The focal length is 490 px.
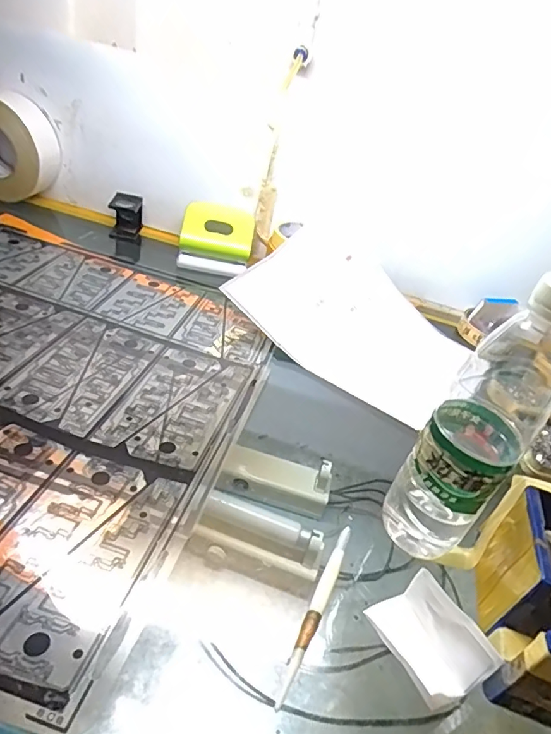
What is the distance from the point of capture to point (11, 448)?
38.6cm

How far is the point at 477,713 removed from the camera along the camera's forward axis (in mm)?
459

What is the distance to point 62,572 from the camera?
12.42 inches

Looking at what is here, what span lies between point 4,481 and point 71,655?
5.63 inches

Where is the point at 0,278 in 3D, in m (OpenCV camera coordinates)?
(-0.326, -0.105, 0.580)

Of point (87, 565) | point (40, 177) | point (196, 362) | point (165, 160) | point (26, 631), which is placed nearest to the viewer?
point (26, 631)

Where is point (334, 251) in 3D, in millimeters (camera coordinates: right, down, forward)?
(78, -152, 645)

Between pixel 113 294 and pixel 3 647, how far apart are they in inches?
15.77

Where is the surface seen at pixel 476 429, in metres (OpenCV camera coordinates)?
(0.151, 0.047, 0.368)

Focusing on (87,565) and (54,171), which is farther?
(54,171)

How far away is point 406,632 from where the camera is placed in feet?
1.06

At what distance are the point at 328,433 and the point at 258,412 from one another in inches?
5.75

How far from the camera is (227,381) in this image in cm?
50.1

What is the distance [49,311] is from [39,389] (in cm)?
13.5

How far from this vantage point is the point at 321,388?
0.83 metres

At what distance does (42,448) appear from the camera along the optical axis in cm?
39.0

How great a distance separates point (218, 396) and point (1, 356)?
0.21 metres

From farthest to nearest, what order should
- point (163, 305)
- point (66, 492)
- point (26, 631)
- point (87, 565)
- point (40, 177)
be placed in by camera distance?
1. point (40, 177)
2. point (163, 305)
3. point (66, 492)
4. point (87, 565)
5. point (26, 631)

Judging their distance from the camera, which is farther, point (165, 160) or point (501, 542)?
point (165, 160)

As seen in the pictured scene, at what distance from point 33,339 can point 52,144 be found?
0.34 metres

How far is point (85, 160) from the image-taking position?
76.9 centimetres

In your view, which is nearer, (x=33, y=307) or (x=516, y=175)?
(x=33, y=307)

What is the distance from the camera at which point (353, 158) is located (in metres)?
0.70
